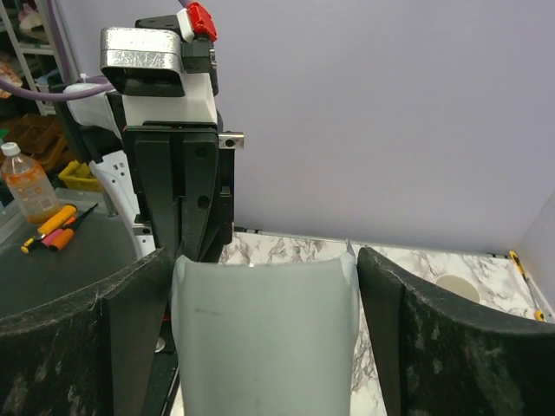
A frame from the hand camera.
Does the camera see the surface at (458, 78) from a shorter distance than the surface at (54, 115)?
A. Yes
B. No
A. Yes
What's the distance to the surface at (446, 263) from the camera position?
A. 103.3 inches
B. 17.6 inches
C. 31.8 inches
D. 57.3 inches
C. 31.8 inches
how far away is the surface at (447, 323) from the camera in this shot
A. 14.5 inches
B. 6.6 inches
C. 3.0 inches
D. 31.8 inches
C. 3.0 inches
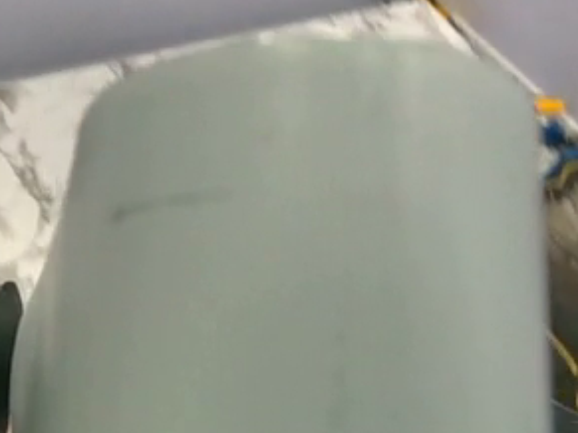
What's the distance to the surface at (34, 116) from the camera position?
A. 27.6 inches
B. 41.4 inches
A. 27.6 inches
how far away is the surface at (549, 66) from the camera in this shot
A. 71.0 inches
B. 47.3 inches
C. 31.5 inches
C. 31.5 inches
